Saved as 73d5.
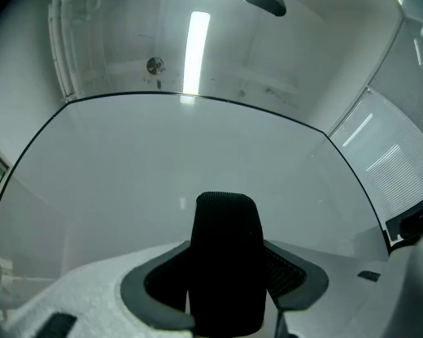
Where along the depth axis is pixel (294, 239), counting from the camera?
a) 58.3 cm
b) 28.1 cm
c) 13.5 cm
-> c
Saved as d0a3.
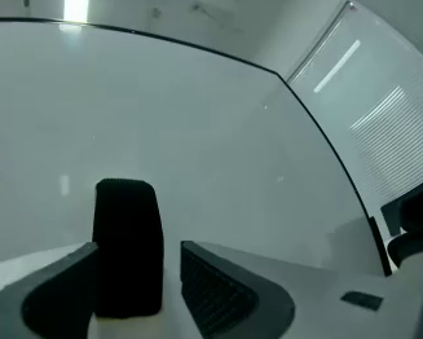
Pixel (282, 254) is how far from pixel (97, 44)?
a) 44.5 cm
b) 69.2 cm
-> a
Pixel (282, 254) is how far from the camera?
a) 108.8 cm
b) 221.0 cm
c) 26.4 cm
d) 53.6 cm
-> c
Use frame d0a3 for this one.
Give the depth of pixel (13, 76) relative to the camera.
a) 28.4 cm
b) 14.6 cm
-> b
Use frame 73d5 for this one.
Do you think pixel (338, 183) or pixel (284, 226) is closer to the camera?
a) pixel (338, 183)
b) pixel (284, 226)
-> b
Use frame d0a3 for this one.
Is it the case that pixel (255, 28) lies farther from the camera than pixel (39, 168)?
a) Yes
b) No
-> a
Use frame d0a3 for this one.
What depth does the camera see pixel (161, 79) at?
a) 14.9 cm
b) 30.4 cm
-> b
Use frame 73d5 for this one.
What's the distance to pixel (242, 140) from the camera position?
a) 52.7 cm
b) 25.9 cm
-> b
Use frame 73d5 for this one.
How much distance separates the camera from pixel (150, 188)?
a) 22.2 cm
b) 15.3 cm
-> b
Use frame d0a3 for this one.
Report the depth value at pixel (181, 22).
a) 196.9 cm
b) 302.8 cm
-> a
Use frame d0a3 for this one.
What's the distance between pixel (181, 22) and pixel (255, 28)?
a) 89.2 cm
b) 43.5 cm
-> a
